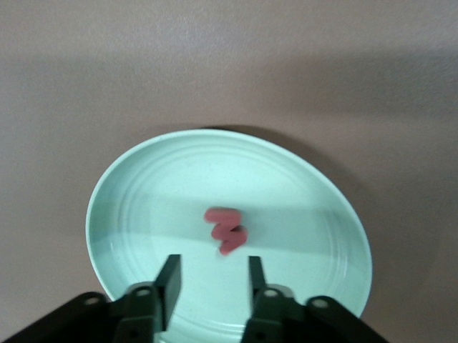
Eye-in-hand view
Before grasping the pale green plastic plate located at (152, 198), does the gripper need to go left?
Yes.
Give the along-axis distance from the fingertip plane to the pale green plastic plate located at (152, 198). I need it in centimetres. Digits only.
4.5
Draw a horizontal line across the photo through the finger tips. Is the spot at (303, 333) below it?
Yes.
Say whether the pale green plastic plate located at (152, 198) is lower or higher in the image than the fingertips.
Higher.
